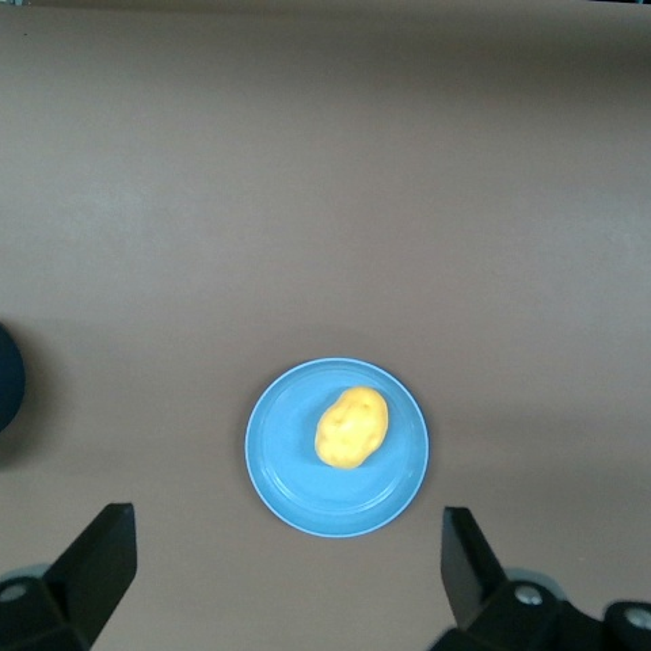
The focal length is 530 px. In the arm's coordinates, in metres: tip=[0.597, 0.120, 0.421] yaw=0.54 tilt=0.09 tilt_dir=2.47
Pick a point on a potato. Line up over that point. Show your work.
Potato: at (353, 426)
Going straight down, the gripper lands at: (327, 369)
Gap right in the picture ≈ 0.026 m
Gap up in the picture ≈ -0.055 m
Picture right, in the arm's axes = (cos(yaw), sin(yaw)) = (cos(0.54), sin(0.54)) = (0.858, 0.514)
Picture up, in the arm's axes = (-sin(yaw), cos(yaw)) = (-0.514, 0.858)
Move = gap right × picture right + gap up × picture up = 0.026 × (0.858, 0.514) + (-0.055) × (-0.514, 0.858) = (0.051, -0.034) m
New position = tip + move = (0.597, 0.120) + (0.051, -0.034) = (0.648, 0.086) m
Distance to move = √(0.051² + (-0.034)²) = 0.061 m
Lined up to begin with (within 0.02 m)? 0.061 ≥ 0.02, so no
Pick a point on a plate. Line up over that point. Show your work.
Plate: at (299, 488)
Going straight down, the gripper lands at: (327, 369)
Gap right in the picture ≈ -0.035 m
Gap up in the picture ≈ -0.135 m
Picture right, in the arm's axes = (cos(yaw), sin(yaw)) = (cos(0.54), sin(0.54)) = (0.858, 0.514)
Picture up, in the arm's axes = (-sin(yaw), cos(yaw)) = (-0.514, 0.858)
Move = gap right × picture right + gap up × picture up = -0.035 × (0.858, 0.514) + (-0.135) × (-0.514, 0.858) = (0.039, -0.134) m
New position = tip + move = (0.597, 0.120) + (0.039, -0.134) = (0.636, -0.014) m
Distance to move = √(0.039² + (-0.134)²) = 0.140 m
Lined up to begin with (within 0.02 m)? 0.140 ≥ 0.02, so no
